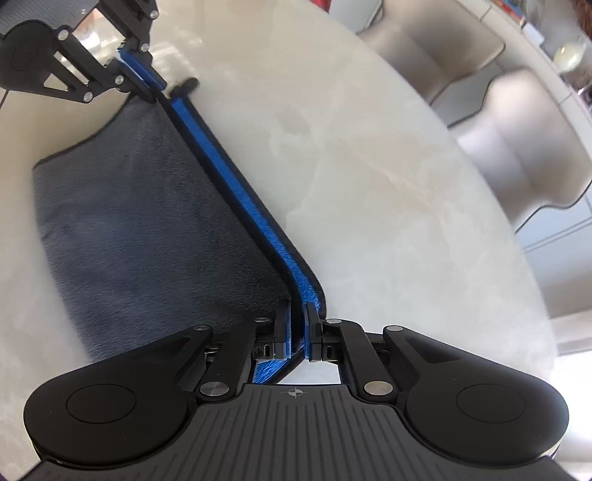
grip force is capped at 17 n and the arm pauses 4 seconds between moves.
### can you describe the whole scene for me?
a black gripper at the bottom edge and another at the top left are both at a dark grey cloth with a blue and black border. the cloth is on a shiny, cream-coloured table with a marbled look. a couple of pale, curved chair backs are beside the table at the upper right.

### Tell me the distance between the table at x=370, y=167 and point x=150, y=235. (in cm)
24.5

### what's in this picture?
a dark grey cloth with blue and black edging is on a pale marbled table, with one gripper at the bottom and another at the top left.

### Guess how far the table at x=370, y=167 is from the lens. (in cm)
30.8

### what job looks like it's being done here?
it looks like two grippers are folding or straightening a cloth.

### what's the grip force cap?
17 n

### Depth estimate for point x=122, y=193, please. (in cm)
20.9

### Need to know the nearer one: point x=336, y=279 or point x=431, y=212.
point x=336, y=279

